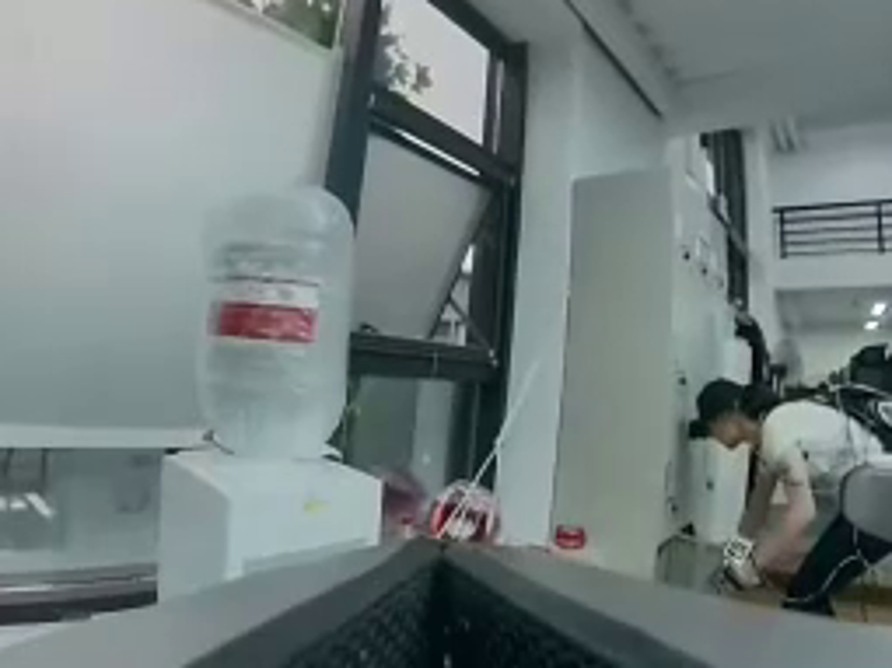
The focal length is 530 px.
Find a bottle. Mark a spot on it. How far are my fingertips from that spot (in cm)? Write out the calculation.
Where the fingertips would meet: at (472, 531), depth ≈ 11.0 cm
Bottle: at (278, 327), depth ≈ 81.5 cm
Forward = object depth - fingertip depth = 81.5 - 11.0 = 70.5 cm
Right of the fingertips ≈ -25.7 cm
Down from the fingertips ≈ 0.8 cm
Total distance = sqrt(forward^2 + right^2 + down^2) = sqrt(70.5^2 + (-25.7)^2 + 0.8^2) = 75.0 cm
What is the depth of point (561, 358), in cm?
197.8
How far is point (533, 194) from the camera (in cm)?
221.1
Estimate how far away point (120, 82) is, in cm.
112.2
